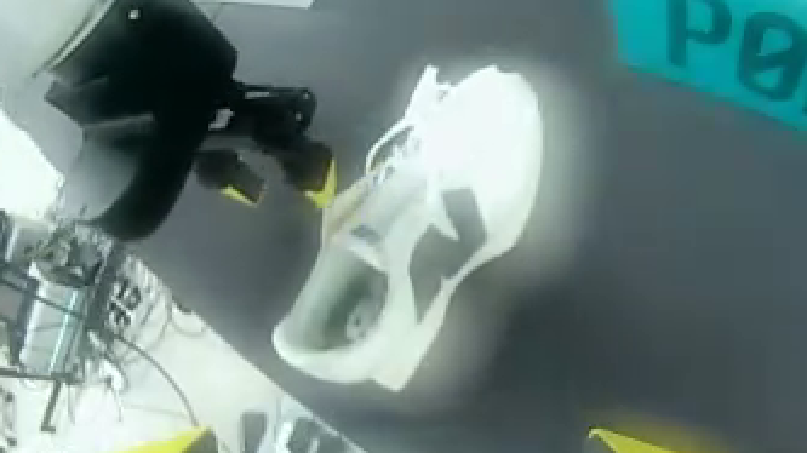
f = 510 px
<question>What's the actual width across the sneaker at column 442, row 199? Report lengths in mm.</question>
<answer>Around 116 millimetres, I'd say.</answer>
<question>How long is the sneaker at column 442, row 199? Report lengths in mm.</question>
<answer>Roughly 281 millimetres.</answer>
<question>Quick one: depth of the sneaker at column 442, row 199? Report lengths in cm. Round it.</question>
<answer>37 centimetres or so.</answer>
